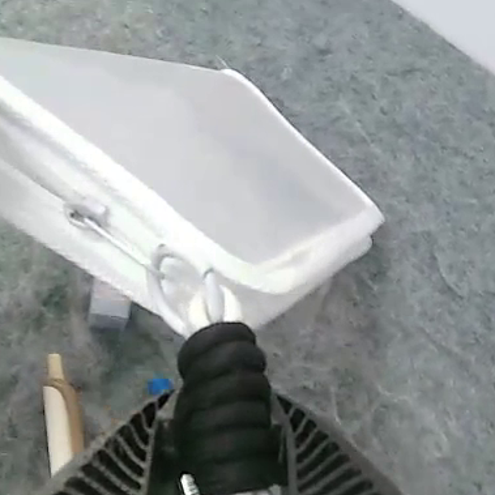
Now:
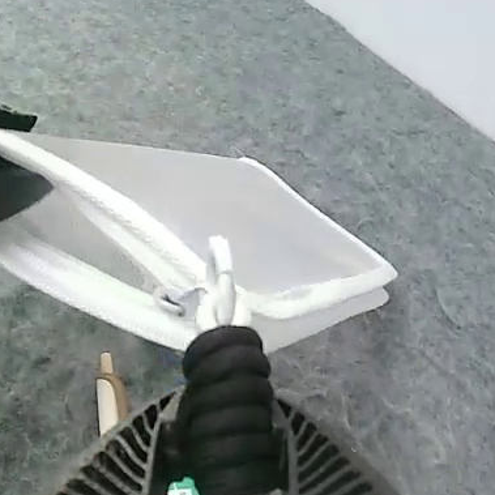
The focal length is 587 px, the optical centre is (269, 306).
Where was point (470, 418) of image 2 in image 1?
[475, 401]
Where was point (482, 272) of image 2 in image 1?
[487, 231]
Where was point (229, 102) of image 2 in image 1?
[196, 44]
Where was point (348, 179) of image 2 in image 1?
[334, 129]
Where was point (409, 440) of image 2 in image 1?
[407, 432]
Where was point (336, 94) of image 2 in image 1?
[319, 30]
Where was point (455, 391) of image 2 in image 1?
[458, 371]
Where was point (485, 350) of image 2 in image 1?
[491, 322]
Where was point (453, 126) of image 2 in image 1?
[451, 60]
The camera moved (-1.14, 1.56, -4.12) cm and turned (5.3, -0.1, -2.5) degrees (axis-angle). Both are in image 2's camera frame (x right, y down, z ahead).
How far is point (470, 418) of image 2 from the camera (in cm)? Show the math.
In image 1: (475, 401)
Lens distortion: small
Without the rotation = (475, 401) rotated by (-5.3, 0.1, 2.5) degrees = (475, 467)
Disparity in y = 467 − 418 = 49 px
Pixels from centre = 467 − 306 = 161 px
Depth = (focal length × move down − pixels from centre × move ahead) ÷ disparity = (587 × 1.56 − 161 × (-4.12)) ÷ 49 = (915.72 − (-663.32)) ÷ 49 = 1579.04 ÷ 49 = 32.2 cm
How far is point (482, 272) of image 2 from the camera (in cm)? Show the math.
In image 1: (487, 231)
Lens distortion: small
Without the rotation = (487, 231) rotated by (-5.3, 0.1, 2.5) degrees = (489, 295)
Disparity in y = 295 − 272 = 23 px
Pixels from centre = 295 − 306 = -11 px
Depth = (focal length × move down − pixels from centre × move ahead) ÷ disparity = (587 × 1.56 − (-11) × (-4.12)) ÷ 23 = (915.72 − 45.32) ÷ 23 = 870.4 ÷ 23 = 37.8 cm
